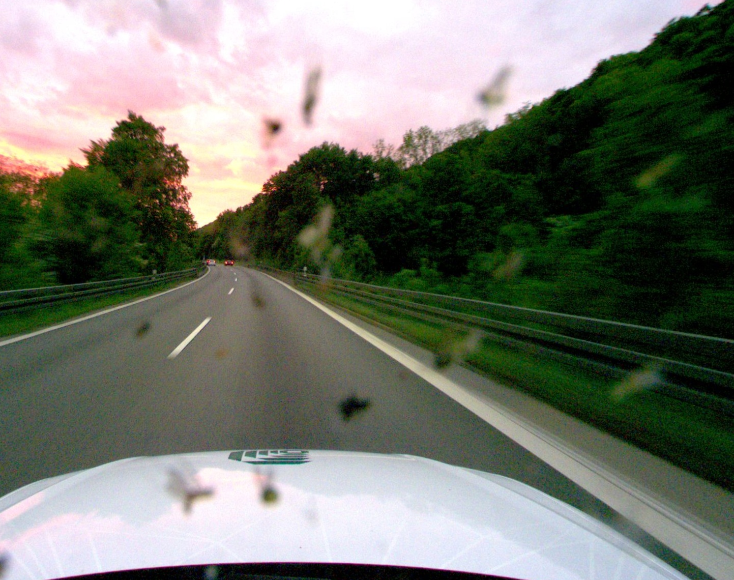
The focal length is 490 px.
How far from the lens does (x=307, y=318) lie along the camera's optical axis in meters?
14.3

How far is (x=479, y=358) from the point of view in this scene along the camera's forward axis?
787 centimetres

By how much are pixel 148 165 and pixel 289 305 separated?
118 ft

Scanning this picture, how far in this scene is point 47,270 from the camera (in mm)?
21944

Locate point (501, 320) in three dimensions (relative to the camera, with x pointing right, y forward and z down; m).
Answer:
(1.96, 8.27, 0.45)

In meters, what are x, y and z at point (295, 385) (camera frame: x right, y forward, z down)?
(-0.95, 6.32, 1.21)

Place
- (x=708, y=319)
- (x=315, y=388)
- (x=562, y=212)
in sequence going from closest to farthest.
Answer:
(x=315, y=388) < (x=708, y=319) < (x=562, y=212)

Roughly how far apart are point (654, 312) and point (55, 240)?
2773 cm

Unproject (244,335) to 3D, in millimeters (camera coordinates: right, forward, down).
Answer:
(-2699, 10469, 992)

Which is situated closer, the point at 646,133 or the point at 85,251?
the point at 85,251

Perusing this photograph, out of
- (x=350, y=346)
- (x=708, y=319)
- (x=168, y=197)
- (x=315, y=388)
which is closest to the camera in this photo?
(x=315, y=388)

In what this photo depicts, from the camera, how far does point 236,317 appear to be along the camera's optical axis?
1438 cm

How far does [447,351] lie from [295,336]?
3392 mm

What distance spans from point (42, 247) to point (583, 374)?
77.9ft

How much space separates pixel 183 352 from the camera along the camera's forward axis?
836 cm

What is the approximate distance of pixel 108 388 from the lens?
577 centimetres

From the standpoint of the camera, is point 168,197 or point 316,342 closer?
point 316,342

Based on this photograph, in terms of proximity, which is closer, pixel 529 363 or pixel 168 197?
pixel 529 363

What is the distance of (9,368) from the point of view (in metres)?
6.68

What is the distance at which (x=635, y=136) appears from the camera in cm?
2702

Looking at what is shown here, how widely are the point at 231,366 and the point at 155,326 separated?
5756 millimetres

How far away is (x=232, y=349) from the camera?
29.1 ft

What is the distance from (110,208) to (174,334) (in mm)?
16573
